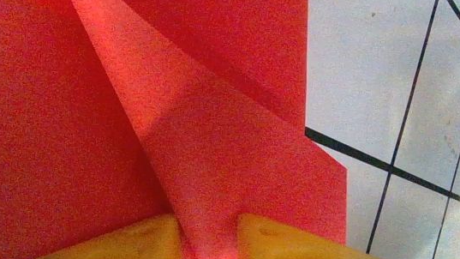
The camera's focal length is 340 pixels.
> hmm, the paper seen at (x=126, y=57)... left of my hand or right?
Left
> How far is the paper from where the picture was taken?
Approx. 7.3 centimetres
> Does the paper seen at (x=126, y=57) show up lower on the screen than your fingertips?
No
